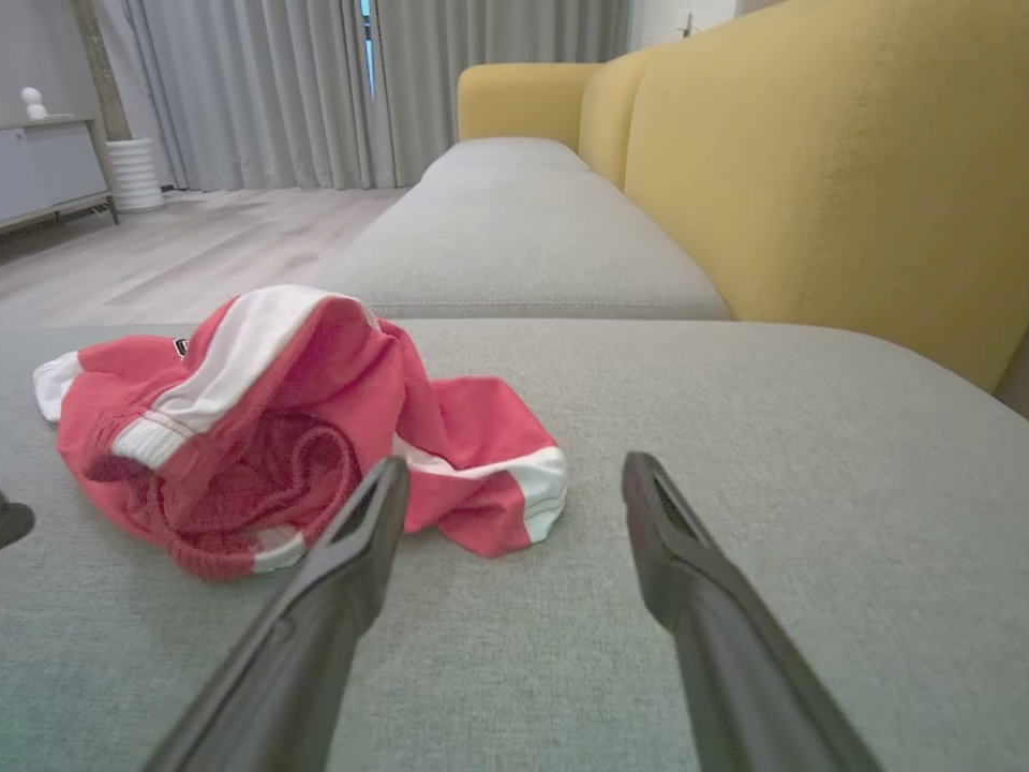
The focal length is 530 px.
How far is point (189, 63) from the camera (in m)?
3.122
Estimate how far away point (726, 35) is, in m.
0.833
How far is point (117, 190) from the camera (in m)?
2.738
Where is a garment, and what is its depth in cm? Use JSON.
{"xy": [228, 427], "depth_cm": 17.8}
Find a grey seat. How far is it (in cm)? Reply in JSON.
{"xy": [971, 580], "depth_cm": 21.8}
